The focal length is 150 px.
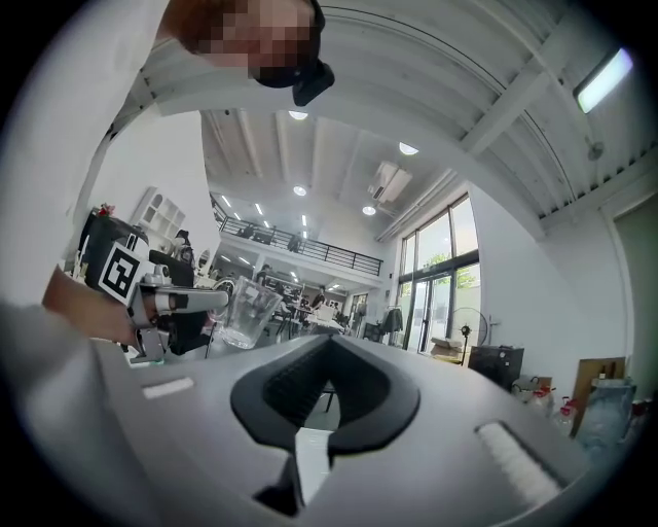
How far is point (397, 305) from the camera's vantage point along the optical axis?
5408 mm

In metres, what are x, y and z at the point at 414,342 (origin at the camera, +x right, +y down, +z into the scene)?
(2.481, 2.388, 3.942)

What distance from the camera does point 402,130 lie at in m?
0.959

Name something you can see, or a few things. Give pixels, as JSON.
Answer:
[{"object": "glass", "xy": [247, 308]}]

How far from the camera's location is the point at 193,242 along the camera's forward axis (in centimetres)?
319.2

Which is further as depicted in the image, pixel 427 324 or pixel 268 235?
pixel 268 235

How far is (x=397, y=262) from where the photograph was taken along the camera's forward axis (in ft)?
19.737

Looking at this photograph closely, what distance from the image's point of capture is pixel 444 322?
3141mm

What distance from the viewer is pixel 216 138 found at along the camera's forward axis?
4572mm

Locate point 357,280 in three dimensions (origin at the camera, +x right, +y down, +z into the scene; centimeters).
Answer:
(117.1, 84.6, 673.5)

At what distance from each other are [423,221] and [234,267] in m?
9.265

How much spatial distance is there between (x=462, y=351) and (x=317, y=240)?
649.7 cm

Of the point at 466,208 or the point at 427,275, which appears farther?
the point at 427,275

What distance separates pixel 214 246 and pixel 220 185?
4.876 metres

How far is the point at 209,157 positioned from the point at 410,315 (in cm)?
1108.5

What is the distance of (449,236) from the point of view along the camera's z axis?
370.4 centimetres

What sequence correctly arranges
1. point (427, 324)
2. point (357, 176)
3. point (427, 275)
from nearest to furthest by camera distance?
point (427, 324), point (427, 275), point (357, 176)

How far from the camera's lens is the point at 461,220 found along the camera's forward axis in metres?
3.342
